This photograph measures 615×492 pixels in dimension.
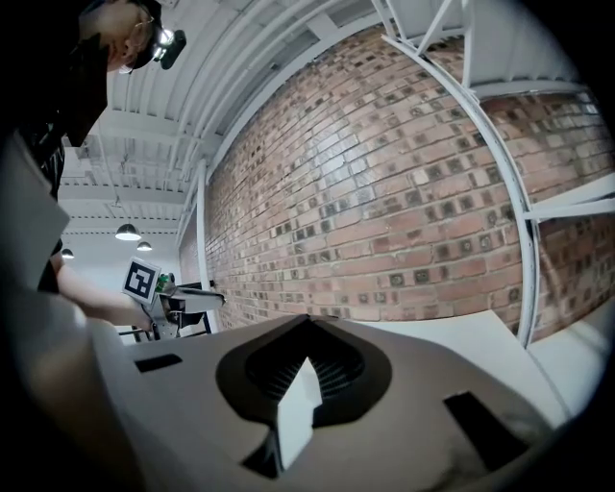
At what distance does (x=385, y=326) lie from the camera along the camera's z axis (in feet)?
1.37

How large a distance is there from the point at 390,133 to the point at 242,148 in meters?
1.22

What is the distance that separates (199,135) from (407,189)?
7.055 ft

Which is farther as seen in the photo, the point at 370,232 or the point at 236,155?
the point at 236,155

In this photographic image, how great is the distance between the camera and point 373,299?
0.47m

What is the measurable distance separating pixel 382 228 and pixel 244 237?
930 millimetres

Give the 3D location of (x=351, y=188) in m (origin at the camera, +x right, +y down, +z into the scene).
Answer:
(0.164, -0.208, 0.523)

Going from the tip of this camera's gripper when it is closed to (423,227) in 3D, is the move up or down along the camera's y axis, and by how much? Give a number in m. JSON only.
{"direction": "up", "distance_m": 0.102}

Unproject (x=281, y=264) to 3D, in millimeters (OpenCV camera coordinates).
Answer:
(-148, 117, 774)

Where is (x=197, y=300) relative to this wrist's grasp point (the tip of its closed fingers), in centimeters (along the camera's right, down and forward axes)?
(-20.2, 5.5, 11.8)

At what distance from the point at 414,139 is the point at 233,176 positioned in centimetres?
138.3

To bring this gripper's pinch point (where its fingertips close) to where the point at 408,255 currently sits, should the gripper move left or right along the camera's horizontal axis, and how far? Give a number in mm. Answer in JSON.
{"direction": "right", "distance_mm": 325}

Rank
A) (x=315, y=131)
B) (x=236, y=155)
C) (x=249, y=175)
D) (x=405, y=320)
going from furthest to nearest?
(x=236, y=155) → (x=249, y=175) → (x=315, y=131) → (x=405, y=320)

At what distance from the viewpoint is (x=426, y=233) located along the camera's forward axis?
371mm

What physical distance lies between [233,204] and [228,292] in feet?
2.83

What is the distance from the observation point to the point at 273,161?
0.82m

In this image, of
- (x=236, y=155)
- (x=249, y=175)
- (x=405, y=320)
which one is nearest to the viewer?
(x=405, y=320)

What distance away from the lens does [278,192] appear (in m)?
0.78

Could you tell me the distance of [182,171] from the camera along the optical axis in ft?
5.61

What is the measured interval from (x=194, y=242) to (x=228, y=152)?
1942 millimetres

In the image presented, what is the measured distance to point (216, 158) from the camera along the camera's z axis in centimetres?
156.6

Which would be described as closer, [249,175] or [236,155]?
[249,175]

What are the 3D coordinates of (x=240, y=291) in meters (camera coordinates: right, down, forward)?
(-0.559, 0.401, 1.107)

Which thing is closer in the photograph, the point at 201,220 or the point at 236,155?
the point at 236,155

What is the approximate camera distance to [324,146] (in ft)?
1.93

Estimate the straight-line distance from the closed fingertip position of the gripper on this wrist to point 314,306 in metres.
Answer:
0.58

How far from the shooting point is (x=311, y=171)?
636mm
